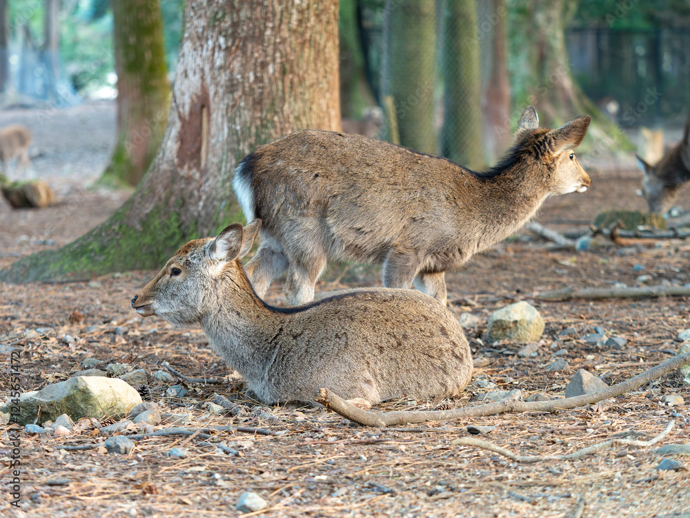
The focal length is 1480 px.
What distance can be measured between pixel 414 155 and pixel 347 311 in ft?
11.7

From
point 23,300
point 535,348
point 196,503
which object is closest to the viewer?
point 196,503

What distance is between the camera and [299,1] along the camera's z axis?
1456 centimetres

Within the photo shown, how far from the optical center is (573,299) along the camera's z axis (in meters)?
14.3

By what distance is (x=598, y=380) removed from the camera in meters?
8.83

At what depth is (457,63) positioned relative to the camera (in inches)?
1347

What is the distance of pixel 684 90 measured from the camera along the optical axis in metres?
62.3

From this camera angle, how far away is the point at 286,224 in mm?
12031

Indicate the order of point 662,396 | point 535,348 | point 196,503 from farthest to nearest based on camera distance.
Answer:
point 535,348
point 662,396
point 196,503

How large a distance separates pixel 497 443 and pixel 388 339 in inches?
76.1

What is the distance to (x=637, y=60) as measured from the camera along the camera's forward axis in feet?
207

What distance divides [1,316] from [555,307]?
16.7ft

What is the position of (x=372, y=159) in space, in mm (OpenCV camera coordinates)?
(229, -812, 12148)

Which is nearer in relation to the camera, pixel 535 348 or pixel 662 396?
pixel 662 396

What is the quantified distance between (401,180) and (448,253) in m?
0.75

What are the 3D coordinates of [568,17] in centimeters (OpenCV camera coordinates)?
(759, -820, 5037)

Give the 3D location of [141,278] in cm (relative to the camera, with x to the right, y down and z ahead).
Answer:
(-214, 21, 1561)

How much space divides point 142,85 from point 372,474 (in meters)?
23.9

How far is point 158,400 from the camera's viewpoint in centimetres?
912

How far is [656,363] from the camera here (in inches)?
399

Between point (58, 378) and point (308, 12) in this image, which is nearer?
point (58, 378)

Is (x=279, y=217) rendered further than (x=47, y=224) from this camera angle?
No

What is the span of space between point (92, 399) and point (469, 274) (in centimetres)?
925
